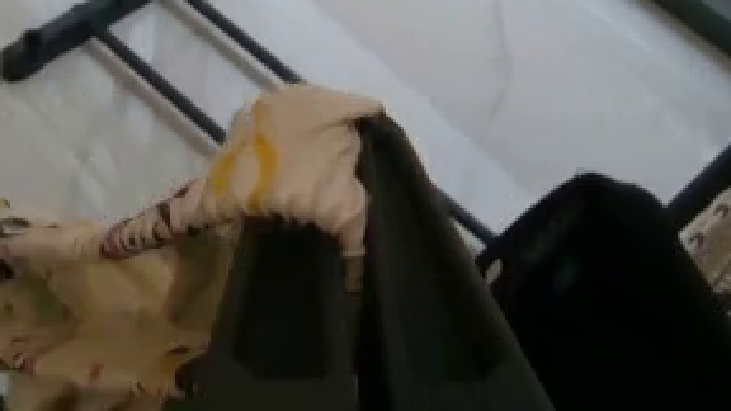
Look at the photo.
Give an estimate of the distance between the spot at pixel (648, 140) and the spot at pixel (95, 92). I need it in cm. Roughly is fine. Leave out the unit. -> 70
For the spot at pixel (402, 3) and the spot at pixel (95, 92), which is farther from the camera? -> spot at pixel (402, 3)
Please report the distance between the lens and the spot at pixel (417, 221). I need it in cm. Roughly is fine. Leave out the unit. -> 15
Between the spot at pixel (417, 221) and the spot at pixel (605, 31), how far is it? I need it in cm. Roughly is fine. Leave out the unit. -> 111
